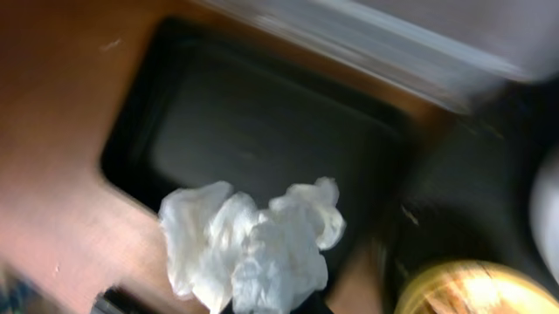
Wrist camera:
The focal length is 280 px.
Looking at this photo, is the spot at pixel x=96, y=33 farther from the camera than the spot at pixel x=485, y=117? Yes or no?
yes
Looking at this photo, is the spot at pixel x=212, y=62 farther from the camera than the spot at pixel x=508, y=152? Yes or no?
yes
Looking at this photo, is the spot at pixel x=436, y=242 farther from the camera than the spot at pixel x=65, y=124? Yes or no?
no
